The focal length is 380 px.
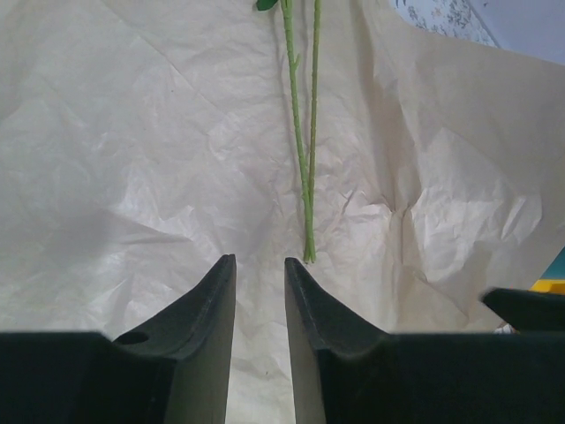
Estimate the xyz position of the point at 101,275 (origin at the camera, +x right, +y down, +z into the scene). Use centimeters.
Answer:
(-11.6, 4.0, 23.7)

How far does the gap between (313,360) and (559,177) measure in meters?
0.396

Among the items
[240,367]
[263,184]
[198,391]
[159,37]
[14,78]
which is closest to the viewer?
[198,391]

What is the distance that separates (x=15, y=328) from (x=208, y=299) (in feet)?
0.576

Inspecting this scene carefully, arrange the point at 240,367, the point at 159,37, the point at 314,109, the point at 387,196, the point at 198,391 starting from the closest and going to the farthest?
the point at 198,391
the point at 159,37
the point at 240,367
the point at 314,109
the point at 387,196

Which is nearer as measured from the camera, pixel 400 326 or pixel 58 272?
pixel 58 272

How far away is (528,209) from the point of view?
1.217 feet

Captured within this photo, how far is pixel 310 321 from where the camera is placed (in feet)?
0.276

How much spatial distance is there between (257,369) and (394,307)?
0.607ft

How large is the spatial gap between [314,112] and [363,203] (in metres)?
0.103

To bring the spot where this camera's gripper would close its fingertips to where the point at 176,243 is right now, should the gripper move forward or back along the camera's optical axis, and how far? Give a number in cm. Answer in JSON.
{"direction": "forward", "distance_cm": 12.4}

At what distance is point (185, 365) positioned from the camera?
5.5 centimetres

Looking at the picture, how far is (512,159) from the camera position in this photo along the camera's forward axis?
380 mm

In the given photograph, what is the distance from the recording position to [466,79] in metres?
0.410

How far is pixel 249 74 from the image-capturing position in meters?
0.323

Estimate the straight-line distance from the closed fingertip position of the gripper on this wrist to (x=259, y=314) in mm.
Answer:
184

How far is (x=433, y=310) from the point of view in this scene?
39.1cm

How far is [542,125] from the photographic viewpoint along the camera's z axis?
0.376 m

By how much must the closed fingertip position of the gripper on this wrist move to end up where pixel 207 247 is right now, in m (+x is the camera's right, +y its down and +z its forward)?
(-0.050, 0.007, 0.139)

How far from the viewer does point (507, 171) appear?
379 millimetres

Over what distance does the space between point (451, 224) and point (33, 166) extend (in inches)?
14.18

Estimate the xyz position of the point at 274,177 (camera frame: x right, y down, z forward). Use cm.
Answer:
(-0.8, -3.1, 33.7)

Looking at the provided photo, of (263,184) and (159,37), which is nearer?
(159,37)

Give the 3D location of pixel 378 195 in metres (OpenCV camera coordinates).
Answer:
(0.100, -0.017, 0.403)

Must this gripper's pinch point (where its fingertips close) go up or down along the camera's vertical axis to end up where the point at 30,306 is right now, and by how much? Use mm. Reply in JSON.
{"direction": "down", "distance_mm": 34}

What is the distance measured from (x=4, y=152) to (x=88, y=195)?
0.051 meters

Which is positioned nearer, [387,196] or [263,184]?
[263,184]
